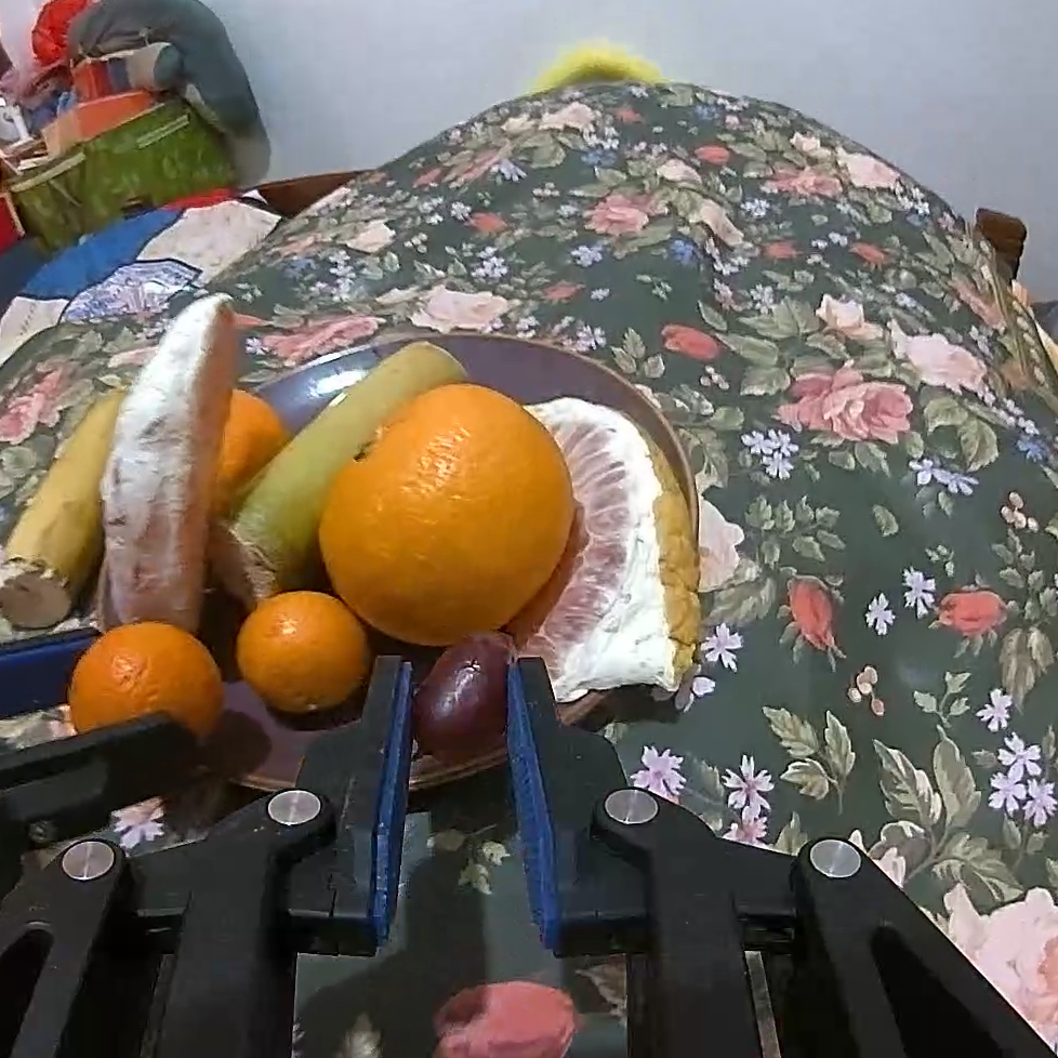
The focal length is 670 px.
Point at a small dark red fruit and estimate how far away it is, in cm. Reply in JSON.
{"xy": [464, 692], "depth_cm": 12.0}
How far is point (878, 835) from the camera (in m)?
0.13
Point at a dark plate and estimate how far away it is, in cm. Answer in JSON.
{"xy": [318, 385], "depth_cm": 27.1}
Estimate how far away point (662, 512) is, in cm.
16.1
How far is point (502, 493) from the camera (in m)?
0.15
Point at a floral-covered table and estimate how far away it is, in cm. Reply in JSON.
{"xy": [848, 449], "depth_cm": 22.5}
